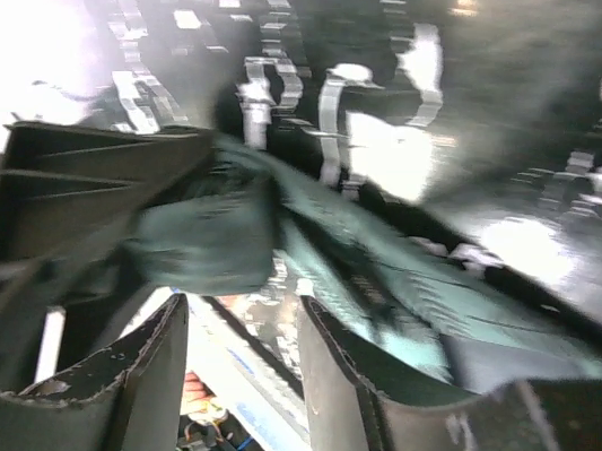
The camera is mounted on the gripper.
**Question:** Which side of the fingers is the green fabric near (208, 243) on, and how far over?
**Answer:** Left 0.013 m

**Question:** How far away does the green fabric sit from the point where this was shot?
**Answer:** Around 0.169 m

